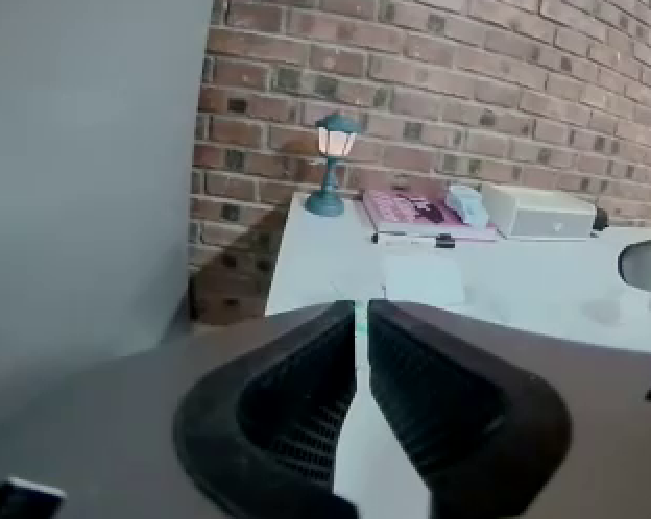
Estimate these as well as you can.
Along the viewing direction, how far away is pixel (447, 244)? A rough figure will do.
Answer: Around 20 in.
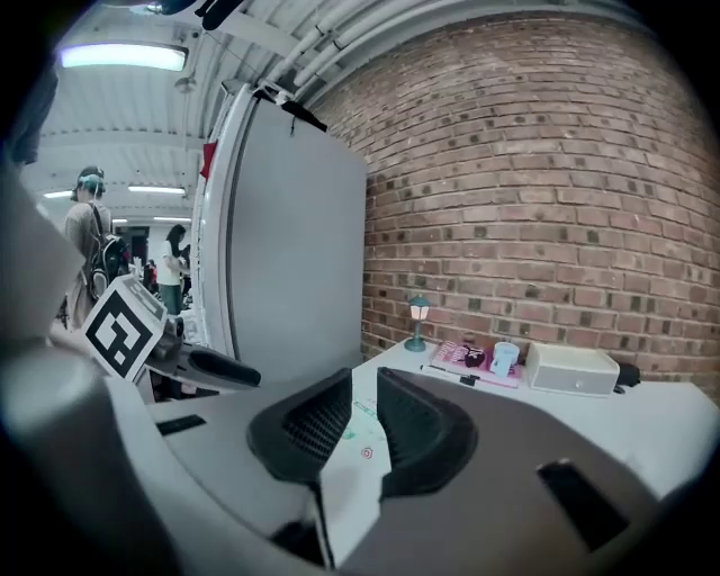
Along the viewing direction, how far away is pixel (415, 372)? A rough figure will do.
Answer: Around 16 in.
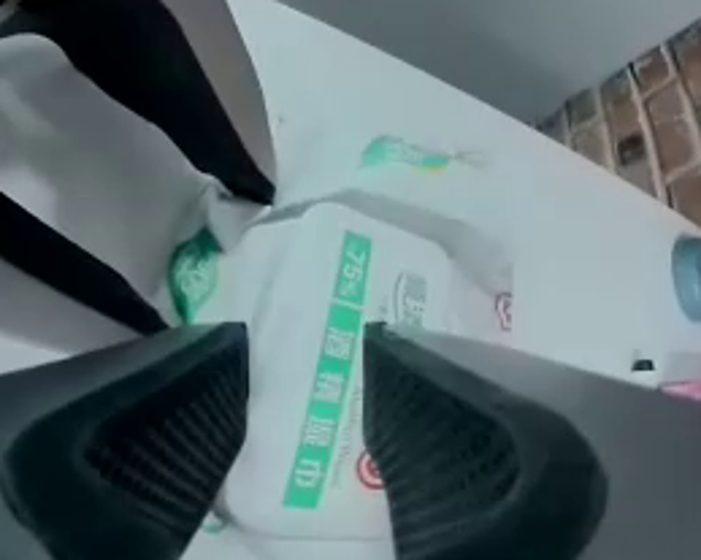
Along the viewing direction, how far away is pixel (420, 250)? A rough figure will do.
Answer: Around 6 in.
